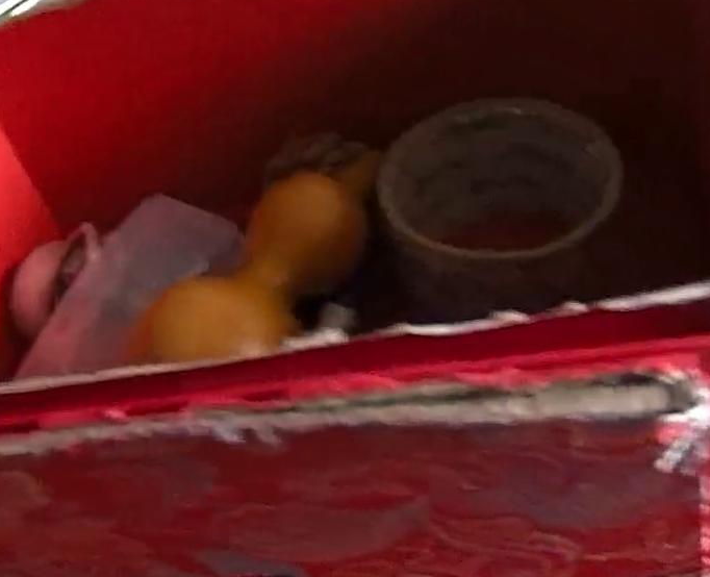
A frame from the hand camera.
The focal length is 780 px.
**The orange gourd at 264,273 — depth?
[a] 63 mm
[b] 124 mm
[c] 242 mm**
c

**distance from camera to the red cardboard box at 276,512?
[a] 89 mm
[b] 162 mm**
b

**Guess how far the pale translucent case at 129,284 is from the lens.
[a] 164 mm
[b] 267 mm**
b

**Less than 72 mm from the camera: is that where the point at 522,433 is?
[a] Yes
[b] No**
b

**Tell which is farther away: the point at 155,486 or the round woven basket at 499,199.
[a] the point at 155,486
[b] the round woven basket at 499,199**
b

